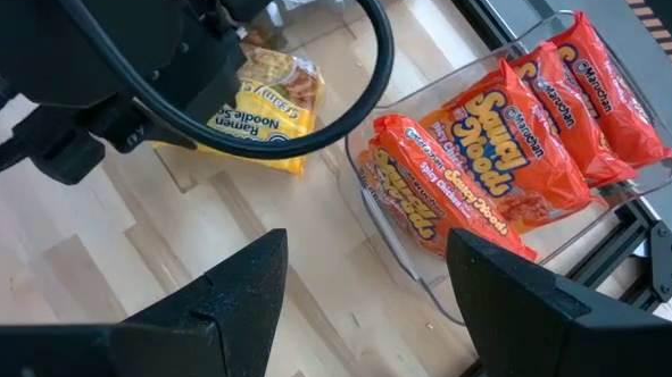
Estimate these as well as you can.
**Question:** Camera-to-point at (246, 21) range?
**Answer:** The camera is separated from the point at (246, 21) by 239 mm.

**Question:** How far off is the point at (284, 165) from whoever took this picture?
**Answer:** Seen from the camera, the point at (284, 165) lies at a depth of 324 mm.

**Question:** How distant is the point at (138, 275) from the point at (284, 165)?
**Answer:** The point at (284, 165) and the point at (138, 275) are 154 mm apart.

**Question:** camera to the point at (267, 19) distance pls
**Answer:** The point at (267, 19) lies at roughly 350 mm from the camera.

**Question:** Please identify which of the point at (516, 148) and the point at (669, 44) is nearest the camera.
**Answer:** Of the point at (516, 148) and the point at (669, 44), nearest the camera position is the point at (516, 148).

